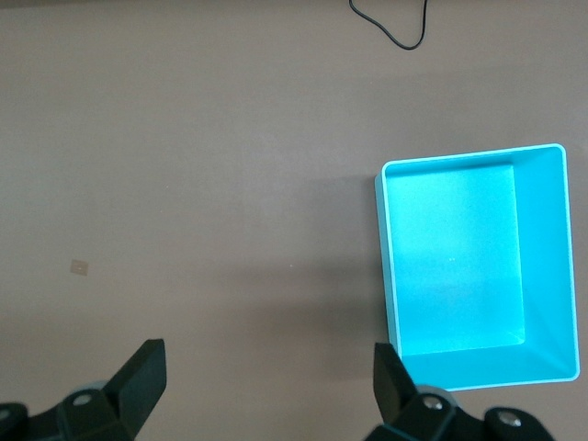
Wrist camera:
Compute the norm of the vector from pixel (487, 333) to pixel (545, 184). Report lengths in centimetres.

25.0 cm

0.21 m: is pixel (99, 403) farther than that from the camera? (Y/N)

N

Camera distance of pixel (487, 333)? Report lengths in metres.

0.573 m

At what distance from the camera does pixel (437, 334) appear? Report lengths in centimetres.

57.6 cm

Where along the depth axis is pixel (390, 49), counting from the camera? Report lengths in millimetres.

559 mm

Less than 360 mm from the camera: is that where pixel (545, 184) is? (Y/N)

N

